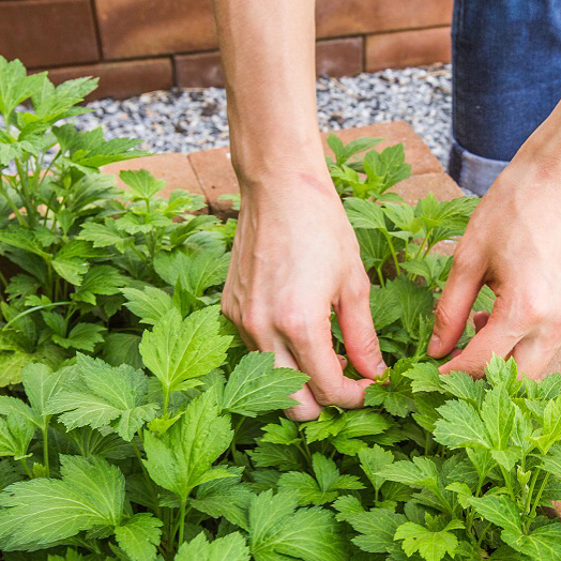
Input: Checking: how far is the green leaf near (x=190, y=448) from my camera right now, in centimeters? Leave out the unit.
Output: 67.0
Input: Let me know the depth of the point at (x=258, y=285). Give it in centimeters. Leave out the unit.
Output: 75.6
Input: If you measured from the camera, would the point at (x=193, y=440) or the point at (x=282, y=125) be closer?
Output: point at (x=193, y=440)
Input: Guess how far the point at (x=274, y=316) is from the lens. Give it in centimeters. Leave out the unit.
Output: 74.0
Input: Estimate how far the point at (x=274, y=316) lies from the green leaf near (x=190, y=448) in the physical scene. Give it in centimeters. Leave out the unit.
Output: 11.2
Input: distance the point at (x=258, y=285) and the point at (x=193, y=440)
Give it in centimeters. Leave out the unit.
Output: 12.8
